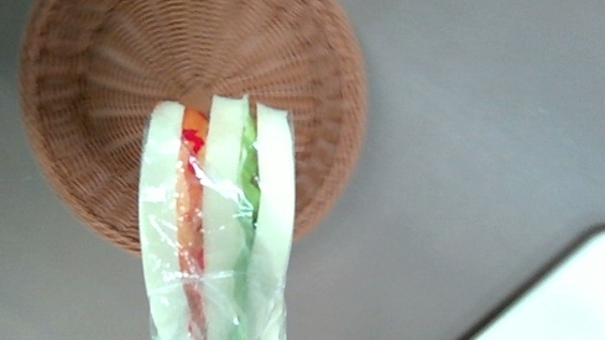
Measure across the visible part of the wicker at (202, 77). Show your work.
Physical span ≈ 29.1 cm
Endpoints: (21, 95), (362, 62)
Span in pixels = √((362 - 21)² + (95 - 62)²) = 343 px
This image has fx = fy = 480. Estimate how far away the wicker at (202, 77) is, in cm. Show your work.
Depth = focal length × physical span / span in pixels = 480 × 29.1 / 343 = 40.7 cm
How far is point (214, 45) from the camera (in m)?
0.425
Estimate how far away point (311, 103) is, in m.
0.434
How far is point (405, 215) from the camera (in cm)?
47.7
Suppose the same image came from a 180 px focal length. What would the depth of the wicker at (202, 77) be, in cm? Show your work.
Depth = focal length × physical span / span in pixels = 180 × 29.1 / 343 = 15.3 cm
